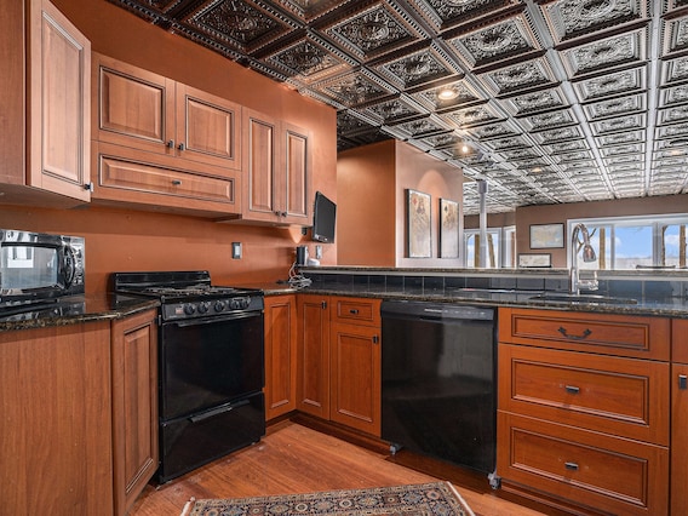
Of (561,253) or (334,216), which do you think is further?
(561,253)

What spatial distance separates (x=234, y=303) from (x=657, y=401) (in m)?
2.05

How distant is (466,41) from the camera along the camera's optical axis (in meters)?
2.71

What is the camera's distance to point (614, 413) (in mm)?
1613

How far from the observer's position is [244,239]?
3142 millimetres

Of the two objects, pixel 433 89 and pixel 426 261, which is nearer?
pixel 433 89

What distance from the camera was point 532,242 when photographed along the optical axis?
10.1 metres

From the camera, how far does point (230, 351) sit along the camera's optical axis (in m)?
2.23

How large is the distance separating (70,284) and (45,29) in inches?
42.8

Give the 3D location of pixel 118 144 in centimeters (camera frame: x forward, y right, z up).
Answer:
(205, -121, 60)

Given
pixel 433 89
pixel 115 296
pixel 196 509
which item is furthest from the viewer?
pixel 433 89

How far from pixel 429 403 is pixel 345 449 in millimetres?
641

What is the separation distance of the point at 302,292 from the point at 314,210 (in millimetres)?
994

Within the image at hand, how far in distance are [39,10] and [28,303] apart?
117cm

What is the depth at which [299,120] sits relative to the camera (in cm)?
353

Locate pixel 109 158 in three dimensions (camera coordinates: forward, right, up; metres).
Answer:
(2.03, -1.24, 0.53)

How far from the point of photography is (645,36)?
2603 millimetres

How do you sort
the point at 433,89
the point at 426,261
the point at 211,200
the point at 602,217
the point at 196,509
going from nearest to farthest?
the point at 196,509 < the point at 211,200 < the point at 433,89 < the point at 426,261 < the point at 602,217

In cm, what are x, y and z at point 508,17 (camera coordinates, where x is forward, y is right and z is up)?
(240, 103, 151)

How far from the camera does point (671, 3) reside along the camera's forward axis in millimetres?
2247

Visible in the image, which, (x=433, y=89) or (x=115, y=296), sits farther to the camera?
(x=433, y=89)

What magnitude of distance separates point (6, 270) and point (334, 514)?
1.66 meters

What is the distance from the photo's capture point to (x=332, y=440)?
8.10 feet
